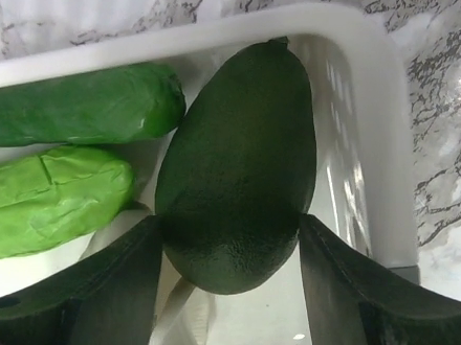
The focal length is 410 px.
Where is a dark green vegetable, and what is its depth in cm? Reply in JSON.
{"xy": [132, 101], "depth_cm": 15.2}
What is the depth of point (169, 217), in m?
0.143
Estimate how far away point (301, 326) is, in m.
0.218
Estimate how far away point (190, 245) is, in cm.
14.1
